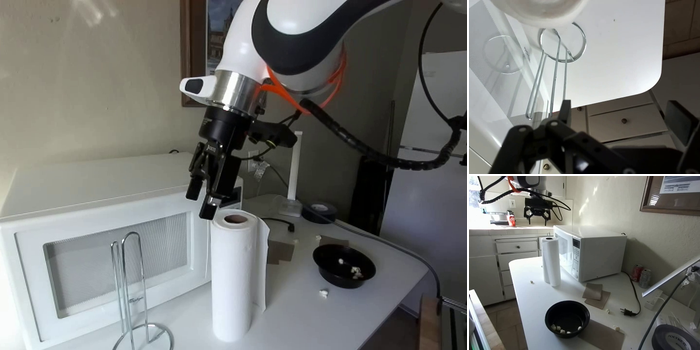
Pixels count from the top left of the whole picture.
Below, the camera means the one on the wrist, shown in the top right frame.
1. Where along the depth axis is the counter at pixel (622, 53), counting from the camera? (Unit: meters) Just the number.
0.516
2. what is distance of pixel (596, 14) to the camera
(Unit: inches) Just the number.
17.4
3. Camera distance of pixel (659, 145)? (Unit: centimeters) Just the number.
83.9
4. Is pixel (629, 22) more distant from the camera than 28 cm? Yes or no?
Yes
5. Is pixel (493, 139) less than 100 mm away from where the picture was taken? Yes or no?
No
